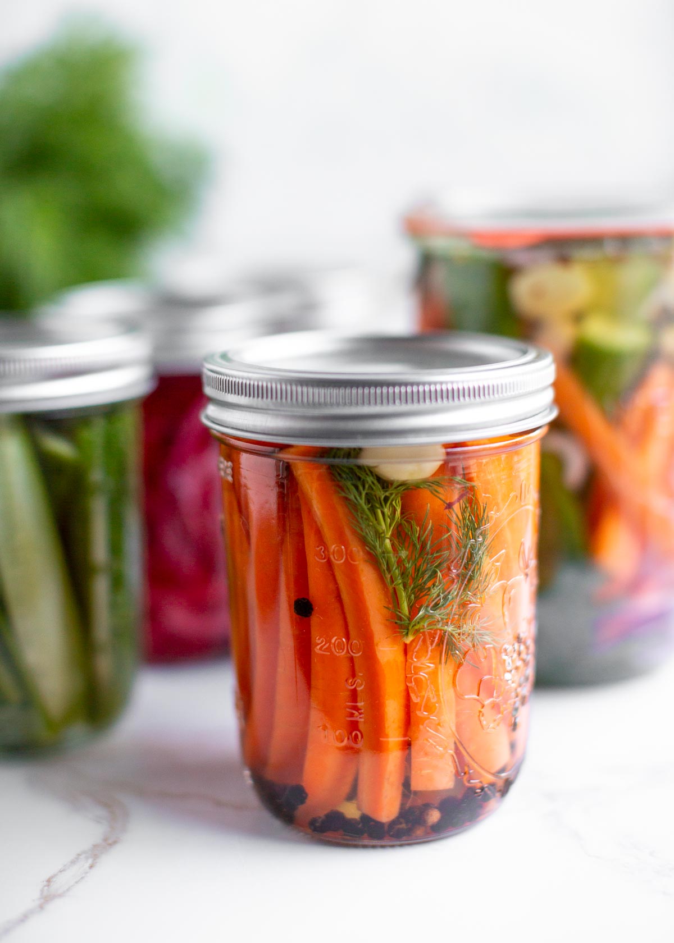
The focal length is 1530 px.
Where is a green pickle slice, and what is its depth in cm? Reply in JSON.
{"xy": [610, 356], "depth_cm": 47.7}
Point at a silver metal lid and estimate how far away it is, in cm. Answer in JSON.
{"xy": [378, 388], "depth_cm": 38.5}
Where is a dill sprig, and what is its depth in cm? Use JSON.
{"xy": [425, 553], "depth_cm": 39.0}
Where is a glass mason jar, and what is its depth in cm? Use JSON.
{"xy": [381, 573], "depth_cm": 38.9}
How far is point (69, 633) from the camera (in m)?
0.468
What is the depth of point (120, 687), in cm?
49.3
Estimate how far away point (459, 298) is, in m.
0.495
